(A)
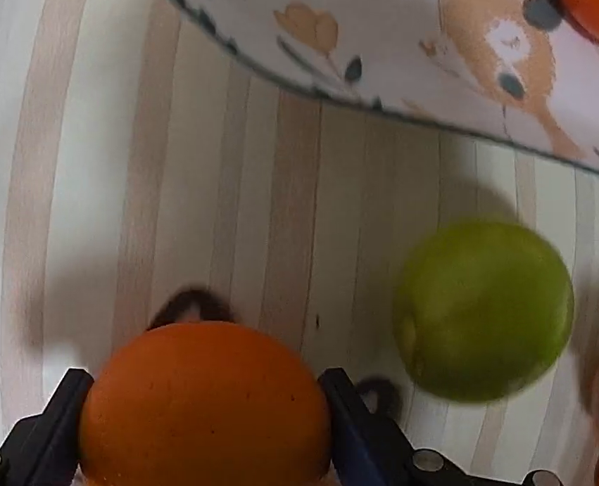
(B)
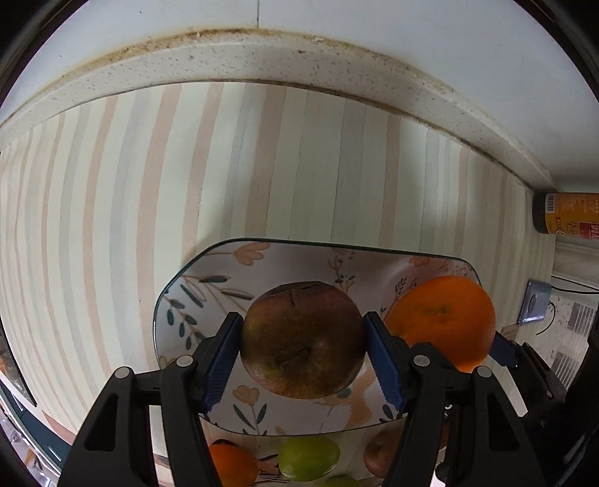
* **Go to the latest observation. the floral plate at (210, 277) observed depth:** 13.0 centimetres
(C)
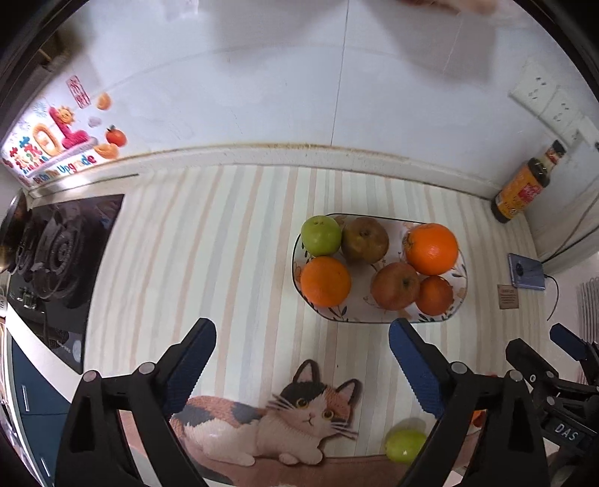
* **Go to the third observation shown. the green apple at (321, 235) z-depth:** 27.7 centimetres
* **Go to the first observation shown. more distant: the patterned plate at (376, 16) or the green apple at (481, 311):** The patterned plate
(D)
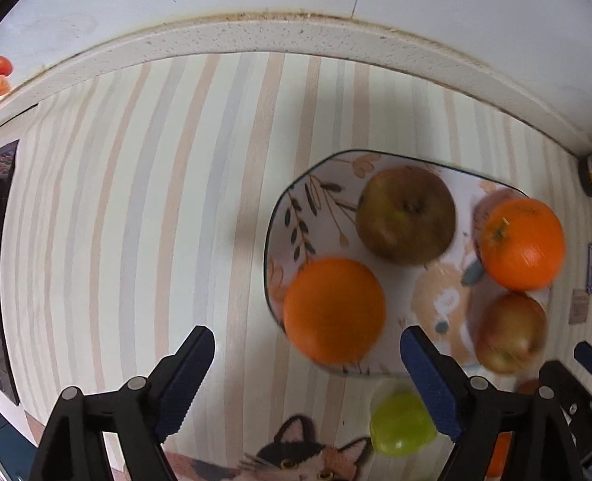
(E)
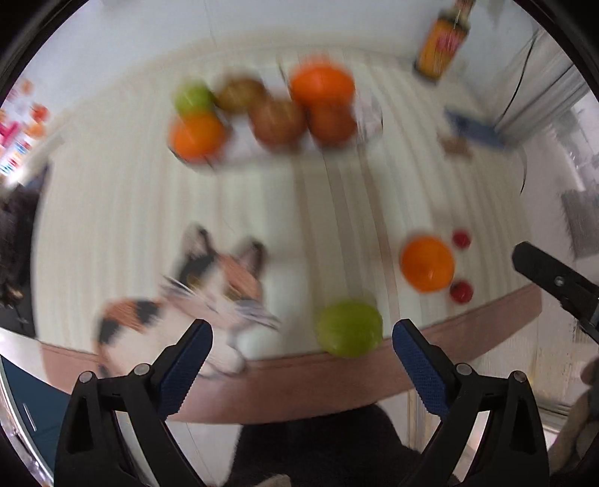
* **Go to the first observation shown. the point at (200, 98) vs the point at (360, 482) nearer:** The point at (360, 482)
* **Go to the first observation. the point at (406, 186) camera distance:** 14.1 centimetres
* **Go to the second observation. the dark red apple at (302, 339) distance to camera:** 9.3 centimetres
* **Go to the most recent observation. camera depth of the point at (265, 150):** 24.6 centimetres
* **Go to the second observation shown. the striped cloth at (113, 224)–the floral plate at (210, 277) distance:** 9.4 centimetres
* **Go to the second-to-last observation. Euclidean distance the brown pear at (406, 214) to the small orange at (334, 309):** 6.3 centimetres
